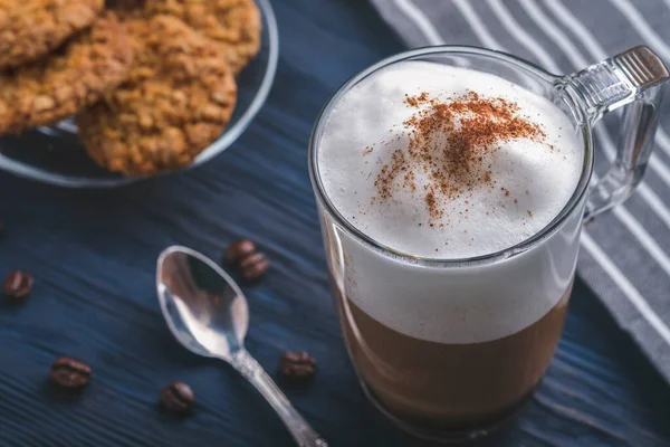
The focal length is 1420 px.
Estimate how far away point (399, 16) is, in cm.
55.7
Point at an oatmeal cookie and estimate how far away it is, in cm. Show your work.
Pixel: (161, 102)
Endpoints: (109, 170), (208, 39)
Size in the image = √((208 − 109)² + (170 − 39)²) = 164 px
Physical size ≈ 5.9 cm
Depth = focal length × physical size / size in the image = 1420 × 5.9 / 164 = 51.1 cm
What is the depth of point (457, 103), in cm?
40.0
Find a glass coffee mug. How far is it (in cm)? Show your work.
Pixel: (453, 291)
Endpoints: (383, 411), (631, 49)
Size in the image = √((631 − 383)² + (411 − 49)²) = 439 px
Physical size ≈ 12.8 cm
Depth = focal length × physical size / size in the image = 1420 × 12.8 / 439 = 41.4 cm
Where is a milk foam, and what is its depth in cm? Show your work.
Pixel: (462, 216)
Endpoints: (351, 91), (536, 319)
Size in the image = √((536 − 351)² + (319 − 91)²) = 294 px
Physical size ≈ 8.1 cm
Depth = focal length × physical size / size in the image = 1420 × 8.1 / 294 = 39.1 cm
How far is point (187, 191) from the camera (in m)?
0.538
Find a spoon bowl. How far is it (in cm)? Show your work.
Pixel: (201, 303)
Endpoints: (166, 249), (231, 359)
Size in the image = √((231 − 166)² + (359 − 249)²) = 128 px
Physical size ≈ 4.5 cm
Depth = focal length × physical size / size in the image = 1420 × 4.5 / 128 = 49.9 cm
